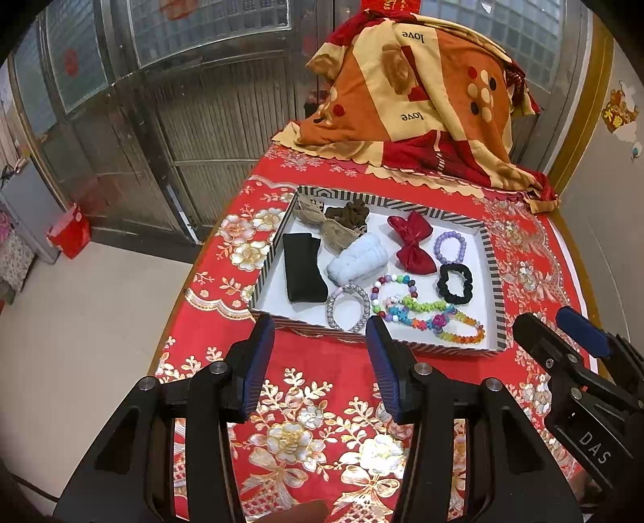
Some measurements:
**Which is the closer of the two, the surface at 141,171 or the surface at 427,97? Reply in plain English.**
The surface at 427,97 sits closer.

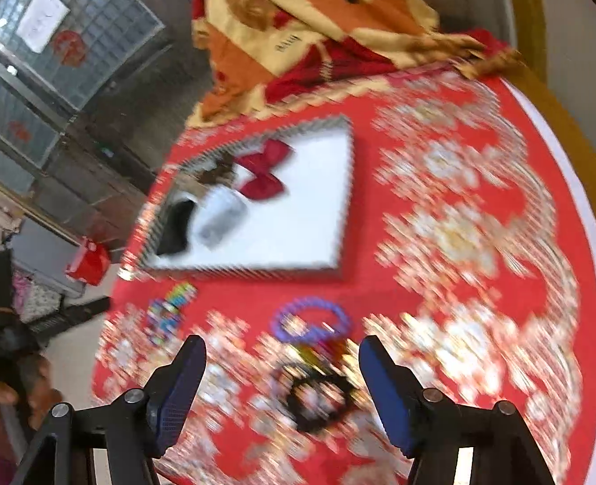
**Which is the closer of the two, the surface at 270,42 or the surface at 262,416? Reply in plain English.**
The surface at 262,416 sits closer.

